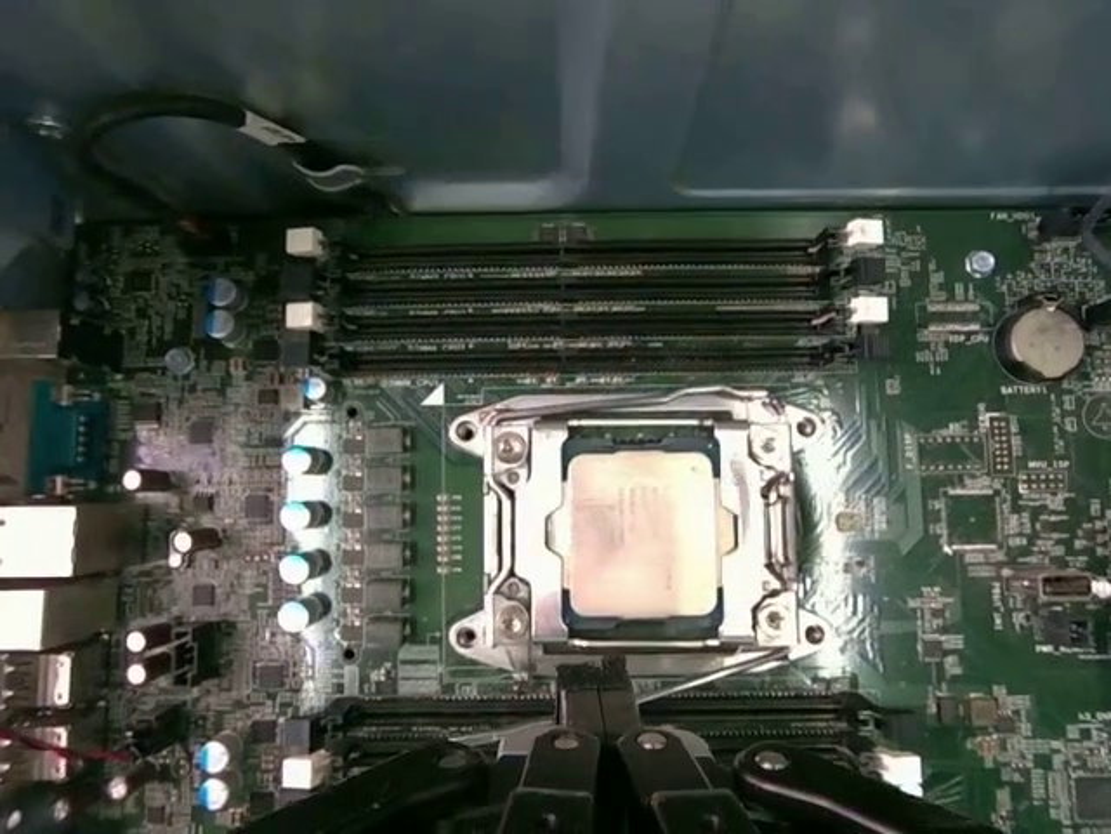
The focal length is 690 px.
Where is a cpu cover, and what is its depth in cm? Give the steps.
Pixel: (523, 530)
Edges: (485, 535), (795, 519)
Apparent size = √((795 - 485)² + (535 - 519)²) = 310 px
Actual size ≈ 8.3 cm
Depth = focal length · actual size / apparent size = 690 · 8.3 / 310 = 18.5 cm
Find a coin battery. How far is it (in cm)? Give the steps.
Pixel: (1040, 339)
Edges: (1001, 362), (1080, 323)
Apparent size = √((1080 - 1001)² + (362 - 323)²) = 88 px
Actual size ≈ 2.3 cm
Depth = focal length · actual size / apparent size = 690 · 2.3 / 88 = 18.0 cm
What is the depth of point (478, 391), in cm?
19.2
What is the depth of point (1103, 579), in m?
0.175
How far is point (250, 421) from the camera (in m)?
0.192
